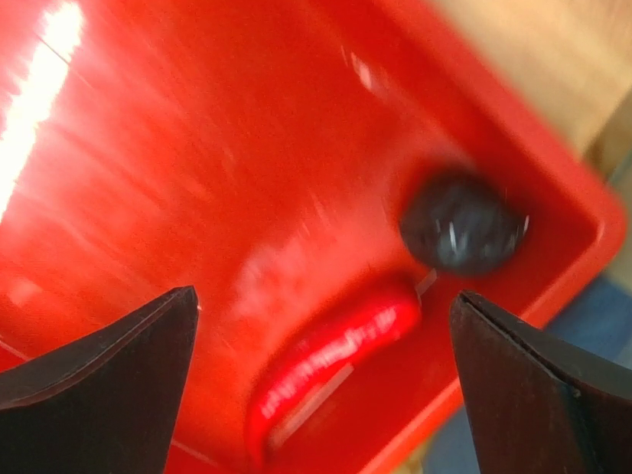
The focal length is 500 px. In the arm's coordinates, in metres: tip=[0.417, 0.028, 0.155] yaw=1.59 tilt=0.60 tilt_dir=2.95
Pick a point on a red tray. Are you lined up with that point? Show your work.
Red tray: pixel (135, 131)
Spot straight below the gripper: (289, 202)
Offset right in the picture ≈ -0.078 m
Offset up in the picture ≈ 0.042 m
Picture right, in the arm's axes = (cos(yaw), sin(yaw)) = (cos(1.59), sin(1.59)) = (-0.019, 1.000)
Picture up, in the arm's axes = (-sin(yaw), cos(yaw)) = (-1.000, -0.019)
Move = offset right × picture right + offset up × picture up = -0.078 × (-0.019, 1.000) + 0.042 × (-1.000, -0.019) = (-0.041, -0.079) m
New position = tip + move = (0.417, 0.028) + (-0.041, -0.079) = (0.376, -0.051) m
Distance to move = √((-0.041)² + (-0.079)²) = 0.089 m
Lined up (within 0.02 m)? 0.089 ≥ 0.02, so no
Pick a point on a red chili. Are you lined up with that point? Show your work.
Red chili: pixel (374, 318)
Spot straight below the gripper: (289, 202)
Offset right in the picture ≈ 0.044 m
Offset up in the picture ≈ -0.063 m
Picture right, in the arm's axes = (cos(yaw), sin(yaw)) = (cos(1.59), sin(1.59)) = (-0.019, 1.000)
Picture up, in the arm's axes = (-sin(yaw), cos(yaw)) = (-1.000, -0.019)
Move = offset right × picture right + offset up × picture up = 0.044 × (-0.019, 1.000) + (-0.063) × (-1.000, -0.019) = (0.062, 0.045) m
New position = tip + move = (0.417, 0.028) + (0.062, 0.045) = (0.479, 0.073) m
Distance to move = √(0.062² + 0.045²) = 0.077 m
Lined up (within 0.02 m)? 0.077 ≥ 0.02, so no
